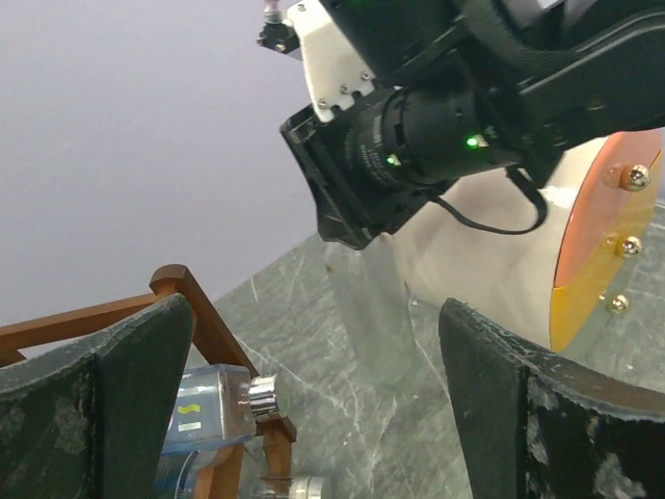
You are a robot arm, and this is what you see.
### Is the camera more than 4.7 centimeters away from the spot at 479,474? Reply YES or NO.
YES

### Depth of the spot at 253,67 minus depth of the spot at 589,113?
46.4 centimeters

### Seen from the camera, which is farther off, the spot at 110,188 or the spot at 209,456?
the spot at 110,188

